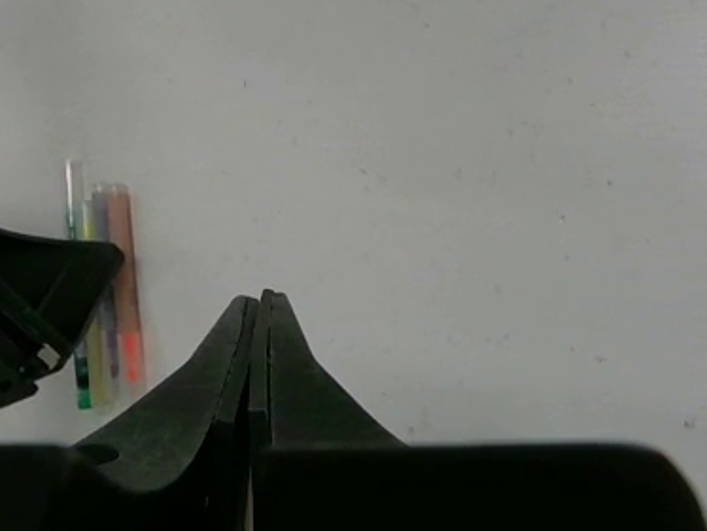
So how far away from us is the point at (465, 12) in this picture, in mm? 302 millimeters.
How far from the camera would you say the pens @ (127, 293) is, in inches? 15.4 inches.
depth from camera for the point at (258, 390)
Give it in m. 0.095 meters.
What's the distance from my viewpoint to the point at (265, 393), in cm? 9.3 centimeters.
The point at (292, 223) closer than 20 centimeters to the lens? No.
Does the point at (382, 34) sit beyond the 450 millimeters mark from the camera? No.
